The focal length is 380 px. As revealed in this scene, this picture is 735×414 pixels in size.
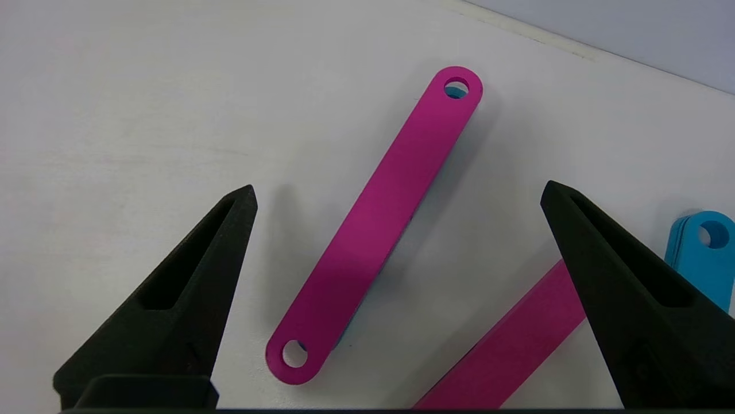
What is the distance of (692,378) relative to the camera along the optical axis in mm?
66

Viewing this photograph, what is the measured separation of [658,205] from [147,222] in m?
0.202

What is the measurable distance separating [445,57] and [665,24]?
0.271 ft

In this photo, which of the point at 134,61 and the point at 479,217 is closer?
the point at 479,217

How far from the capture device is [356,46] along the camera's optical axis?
165 millimetres

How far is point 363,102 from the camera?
0.159 m

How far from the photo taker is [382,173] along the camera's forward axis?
13.9 cm

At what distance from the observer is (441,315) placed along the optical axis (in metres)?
0.138

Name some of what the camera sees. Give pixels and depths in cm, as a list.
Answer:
- blue strip (703, 247): 12.9 cm
- loose pink strip (379, 230): 13.4 cm

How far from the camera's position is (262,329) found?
14.1 cm

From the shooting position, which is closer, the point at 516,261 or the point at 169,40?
the point at 516,261

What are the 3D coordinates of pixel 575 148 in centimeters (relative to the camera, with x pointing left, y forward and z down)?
(-8.1, 14.8, -2.5)

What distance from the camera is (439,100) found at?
0.143 m

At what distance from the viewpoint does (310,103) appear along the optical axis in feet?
0.526

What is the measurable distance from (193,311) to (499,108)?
134 millimetres

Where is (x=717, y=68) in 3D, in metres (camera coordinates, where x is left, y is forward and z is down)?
(-0.134, 0.143, -0.055)

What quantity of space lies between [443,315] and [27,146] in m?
0.193
